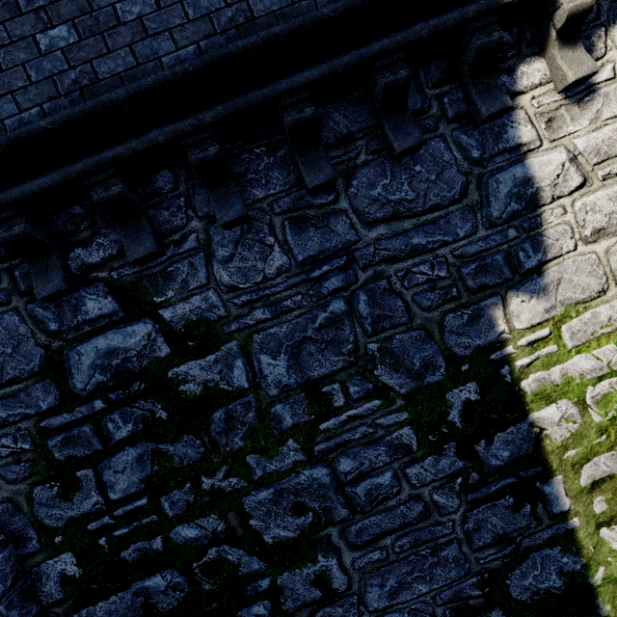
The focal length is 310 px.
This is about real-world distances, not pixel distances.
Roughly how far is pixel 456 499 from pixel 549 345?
212cm

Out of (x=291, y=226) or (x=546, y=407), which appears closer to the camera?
(x=291, y=226)

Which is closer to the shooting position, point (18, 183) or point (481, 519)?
point (18, 183)

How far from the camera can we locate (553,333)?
11.8 ft

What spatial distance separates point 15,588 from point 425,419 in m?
4.84

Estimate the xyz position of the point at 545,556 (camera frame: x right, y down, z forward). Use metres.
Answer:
(2.87, 3.01, 3.74)

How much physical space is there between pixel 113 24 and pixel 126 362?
321 cm

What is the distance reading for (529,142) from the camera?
3465 mm

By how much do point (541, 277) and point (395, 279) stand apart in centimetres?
170

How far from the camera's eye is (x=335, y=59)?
115 inches

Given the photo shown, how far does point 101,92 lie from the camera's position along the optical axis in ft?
9.11

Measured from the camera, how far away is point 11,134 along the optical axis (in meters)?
2.71

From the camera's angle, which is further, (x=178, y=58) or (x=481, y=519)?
(x=481, y=519)

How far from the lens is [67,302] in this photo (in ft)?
11.0

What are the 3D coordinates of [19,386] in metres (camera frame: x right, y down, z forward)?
(-3.16, 0.85, 3.37)

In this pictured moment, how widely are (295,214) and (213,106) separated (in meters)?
1.25

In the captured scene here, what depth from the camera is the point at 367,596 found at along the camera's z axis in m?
3.67

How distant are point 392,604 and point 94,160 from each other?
5818mm

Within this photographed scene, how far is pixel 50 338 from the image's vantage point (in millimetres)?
3357

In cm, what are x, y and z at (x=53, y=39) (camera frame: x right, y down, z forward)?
(-226, -239, 273)

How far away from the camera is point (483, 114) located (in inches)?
128
